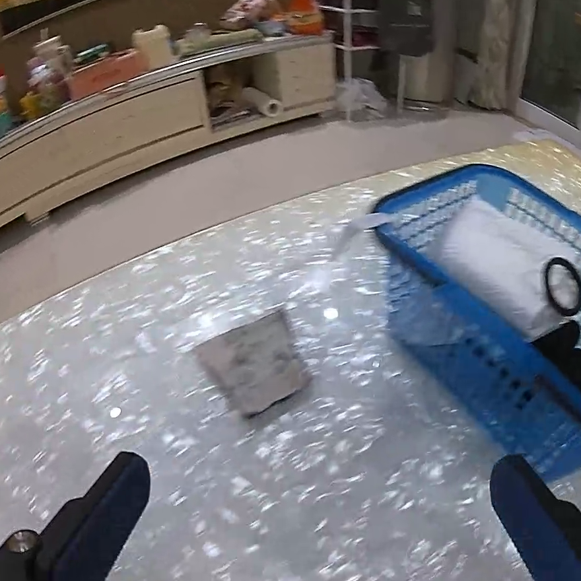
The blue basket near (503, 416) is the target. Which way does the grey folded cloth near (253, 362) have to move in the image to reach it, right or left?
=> right
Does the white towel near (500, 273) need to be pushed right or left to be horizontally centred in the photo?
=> left
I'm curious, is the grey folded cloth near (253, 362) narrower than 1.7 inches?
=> nope
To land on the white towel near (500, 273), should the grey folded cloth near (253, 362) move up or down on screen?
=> up
